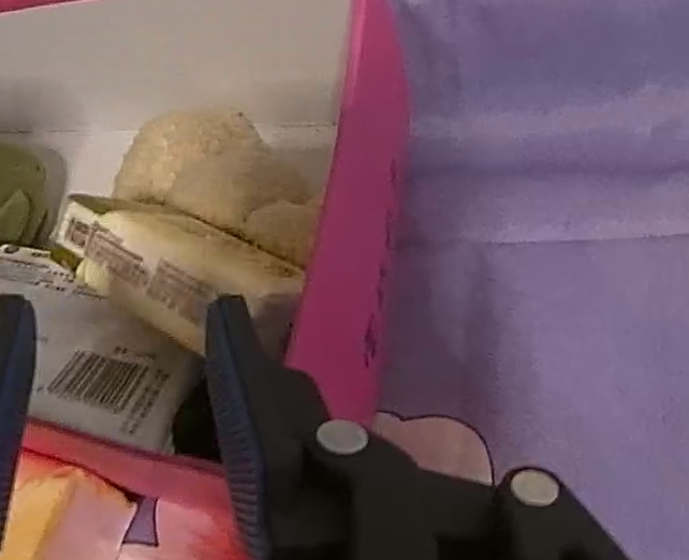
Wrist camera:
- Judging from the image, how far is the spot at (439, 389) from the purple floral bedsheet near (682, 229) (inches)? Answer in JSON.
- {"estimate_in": 4.7}
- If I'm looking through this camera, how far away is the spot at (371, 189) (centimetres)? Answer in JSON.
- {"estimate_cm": 19.7}
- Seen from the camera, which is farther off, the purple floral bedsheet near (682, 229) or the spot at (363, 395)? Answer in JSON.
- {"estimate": "purple floral bedsheet near (682, 229)"}
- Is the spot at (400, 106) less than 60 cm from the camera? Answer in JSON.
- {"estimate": true}
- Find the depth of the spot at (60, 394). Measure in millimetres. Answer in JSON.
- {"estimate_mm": 180}
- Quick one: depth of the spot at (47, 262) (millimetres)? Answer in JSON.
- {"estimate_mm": 228}
